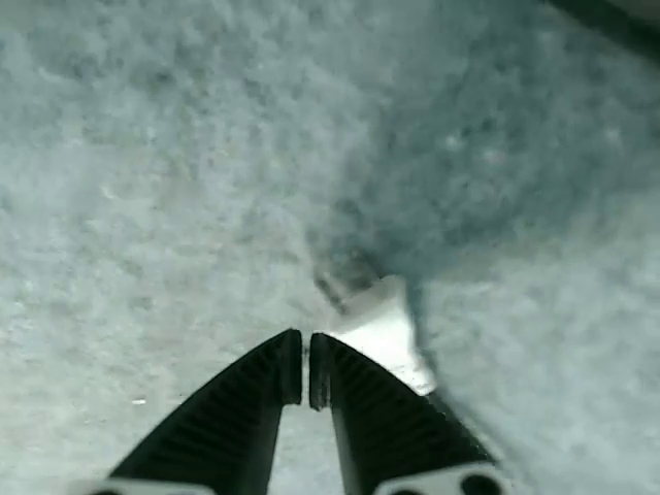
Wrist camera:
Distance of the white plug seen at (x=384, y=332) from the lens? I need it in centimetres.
~14.2 centimetres
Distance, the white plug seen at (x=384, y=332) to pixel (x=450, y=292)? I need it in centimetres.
~2.3 centimetres
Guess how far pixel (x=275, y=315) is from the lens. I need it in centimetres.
~14.4 centimetres
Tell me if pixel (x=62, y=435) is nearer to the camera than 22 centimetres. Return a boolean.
true
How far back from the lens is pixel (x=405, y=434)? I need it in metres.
~0.088 metres
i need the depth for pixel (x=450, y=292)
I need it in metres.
~0.139 metres
